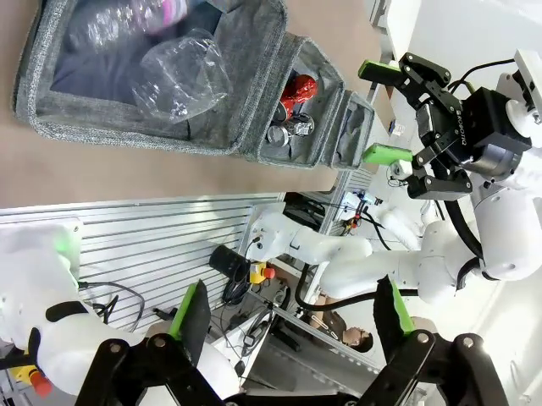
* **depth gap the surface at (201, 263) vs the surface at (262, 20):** 0.52 metres
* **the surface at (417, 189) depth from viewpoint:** 0.24 metres
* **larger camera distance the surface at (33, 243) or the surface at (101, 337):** the surface at (33, 243)
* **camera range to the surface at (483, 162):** 0.25 metres
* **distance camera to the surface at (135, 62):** 0.30 metres
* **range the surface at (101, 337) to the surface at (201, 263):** 0.60 metres
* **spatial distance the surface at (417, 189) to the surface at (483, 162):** 0.09 metres
